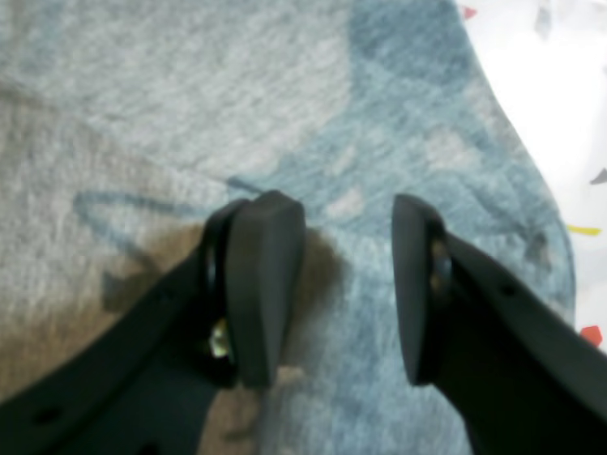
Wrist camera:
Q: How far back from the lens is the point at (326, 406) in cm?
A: 15.5 cm.
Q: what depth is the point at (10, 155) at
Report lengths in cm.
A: Roughly 14.8 cm from the viewpoint.
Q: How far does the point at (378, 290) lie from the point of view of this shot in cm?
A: It's 15.2 cm away.
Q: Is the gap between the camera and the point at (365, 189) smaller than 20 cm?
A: Yes.
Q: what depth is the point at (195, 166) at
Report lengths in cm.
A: Close to 15.1 cm.
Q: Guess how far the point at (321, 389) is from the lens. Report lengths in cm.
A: I'd say 15.4 cm.
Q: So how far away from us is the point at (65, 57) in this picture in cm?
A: It's 14.7 cm away.
